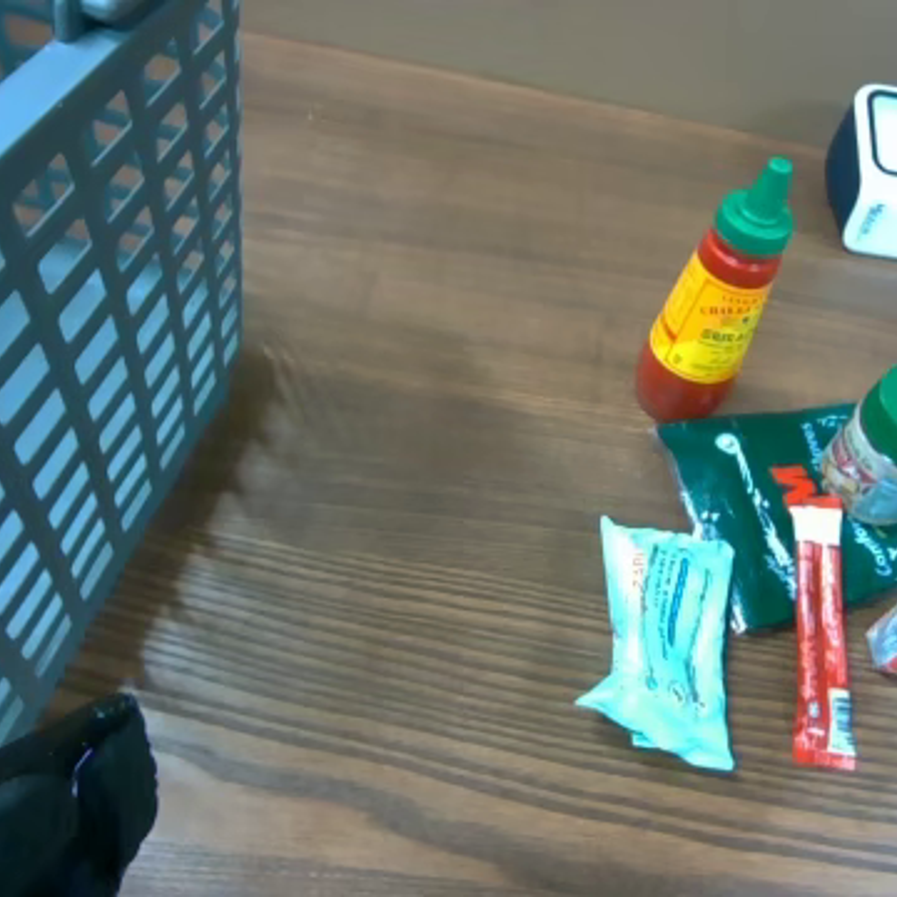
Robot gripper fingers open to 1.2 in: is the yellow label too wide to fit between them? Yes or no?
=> Yes.
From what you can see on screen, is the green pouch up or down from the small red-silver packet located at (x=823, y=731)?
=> up
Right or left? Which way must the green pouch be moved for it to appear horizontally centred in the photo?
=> left
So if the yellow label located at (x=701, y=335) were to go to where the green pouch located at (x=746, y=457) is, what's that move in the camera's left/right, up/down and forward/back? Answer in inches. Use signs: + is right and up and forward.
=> [1.4, -2.8, 1.5]
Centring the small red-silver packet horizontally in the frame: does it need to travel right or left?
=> left
